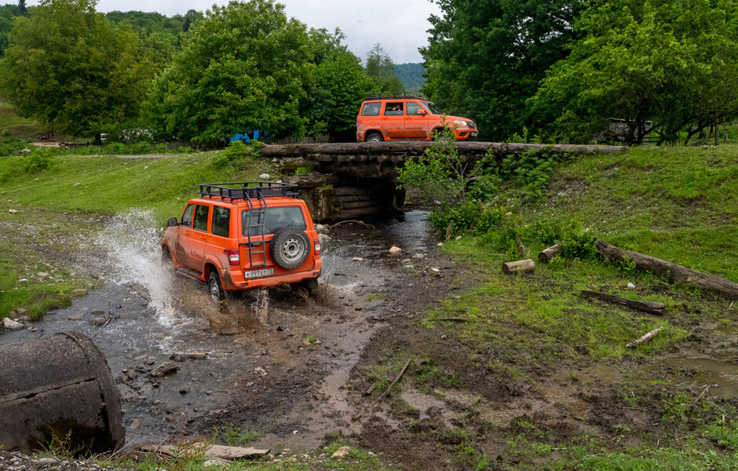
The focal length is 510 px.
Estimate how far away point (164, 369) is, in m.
6.996
